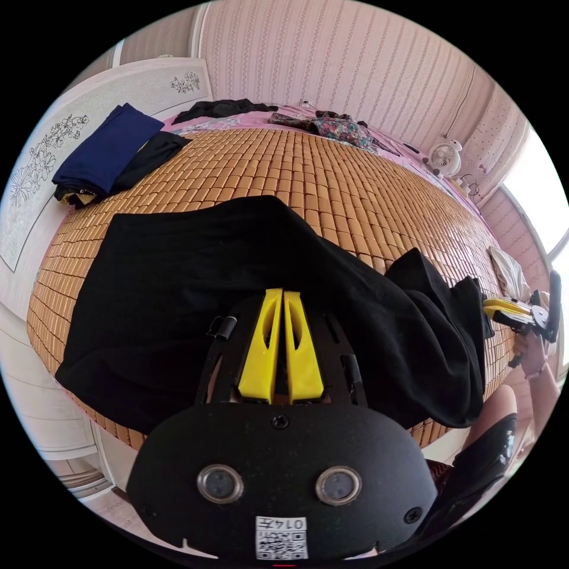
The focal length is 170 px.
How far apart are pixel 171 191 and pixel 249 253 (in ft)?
0.757

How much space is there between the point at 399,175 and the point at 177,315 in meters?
0.701

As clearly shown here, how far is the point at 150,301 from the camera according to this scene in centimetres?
15.1

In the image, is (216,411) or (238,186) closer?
(216,411)

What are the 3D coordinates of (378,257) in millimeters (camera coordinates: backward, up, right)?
(-221, 47, 135)

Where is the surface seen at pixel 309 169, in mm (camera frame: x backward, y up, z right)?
(-301, 256, 49)

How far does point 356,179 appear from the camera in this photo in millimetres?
323

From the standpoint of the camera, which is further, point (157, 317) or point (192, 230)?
point (192, 230)

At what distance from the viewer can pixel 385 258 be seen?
0.728 feet

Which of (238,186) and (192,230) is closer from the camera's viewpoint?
(192,230)

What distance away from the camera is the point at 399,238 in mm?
257

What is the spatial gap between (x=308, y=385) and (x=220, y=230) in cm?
20.3

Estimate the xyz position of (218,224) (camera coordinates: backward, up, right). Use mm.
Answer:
(-201, 87, -91)

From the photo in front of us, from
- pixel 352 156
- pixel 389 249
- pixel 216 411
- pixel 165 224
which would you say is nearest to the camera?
pixel 216 411

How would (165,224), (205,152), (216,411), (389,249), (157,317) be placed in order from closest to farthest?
(216,411)
(157,317)
(165,224)
(389,249)
(205,152)

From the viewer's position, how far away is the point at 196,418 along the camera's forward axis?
0.140 feet

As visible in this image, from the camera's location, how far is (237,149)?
12.90 inches

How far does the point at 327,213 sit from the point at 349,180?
0.158 metres

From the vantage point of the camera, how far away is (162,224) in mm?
192

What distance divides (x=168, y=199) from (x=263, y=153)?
0.249 metres

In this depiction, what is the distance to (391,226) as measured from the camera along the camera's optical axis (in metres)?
0.267

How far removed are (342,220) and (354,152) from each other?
0.440 meters

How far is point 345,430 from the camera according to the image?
0.136 feet
